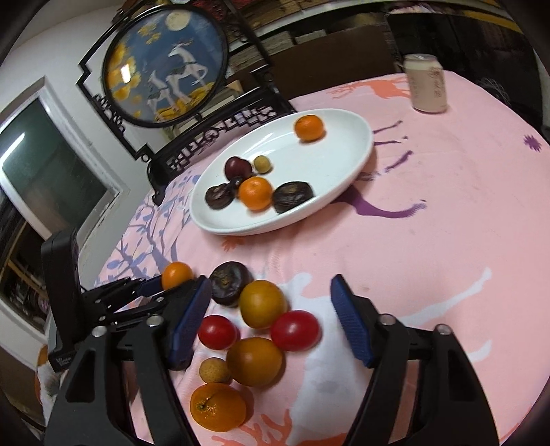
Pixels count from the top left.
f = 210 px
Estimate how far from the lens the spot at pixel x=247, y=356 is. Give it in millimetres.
113 mm.
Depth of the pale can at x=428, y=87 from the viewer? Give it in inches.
8 in.
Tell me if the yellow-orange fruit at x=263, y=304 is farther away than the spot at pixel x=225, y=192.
No.
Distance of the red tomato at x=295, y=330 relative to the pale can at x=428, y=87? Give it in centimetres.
34 cm.
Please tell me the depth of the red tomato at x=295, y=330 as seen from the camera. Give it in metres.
0.12 m.
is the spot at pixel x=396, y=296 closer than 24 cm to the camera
Yes.
